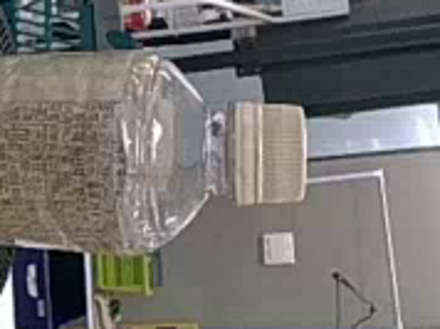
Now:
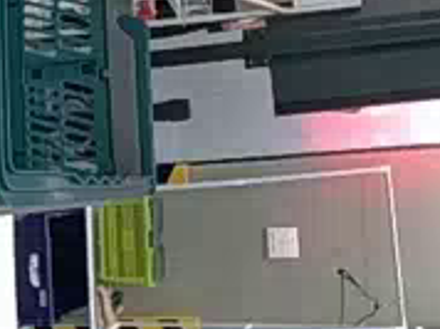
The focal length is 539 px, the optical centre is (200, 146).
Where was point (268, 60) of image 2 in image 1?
[259, 69]
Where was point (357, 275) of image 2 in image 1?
[352, 279]
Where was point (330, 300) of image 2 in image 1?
[325, 304]
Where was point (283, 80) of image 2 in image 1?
[274, 88]
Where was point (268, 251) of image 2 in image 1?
[263, 257]
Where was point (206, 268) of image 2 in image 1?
[203, 275]
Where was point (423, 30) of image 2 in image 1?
[411, 36]
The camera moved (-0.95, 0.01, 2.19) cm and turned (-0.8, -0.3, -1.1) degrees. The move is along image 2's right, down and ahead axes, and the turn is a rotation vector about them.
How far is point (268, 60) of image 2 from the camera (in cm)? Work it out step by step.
Match in image 1: (259, 69)
Lens distortion: small
Without the rotation = (259, 69) rotated by (0.8, 0.3, 1.1) degrees = (264, 62)
Parallax in x = 264 - 268 = -4 px, too small to triangulate
Depth by eye: about 153.1 cm
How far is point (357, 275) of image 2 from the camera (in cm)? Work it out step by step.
Match in image 1: (352, 279)
Lens distortion: small
Without the rotation = (352, 279) rotated by (0.8, 0.3, 1.1) degrees = (352, 274)
Parallax in x = 352 - 357 = -5 px, too small to triangulate
Depth by eye: about 216.0 cm
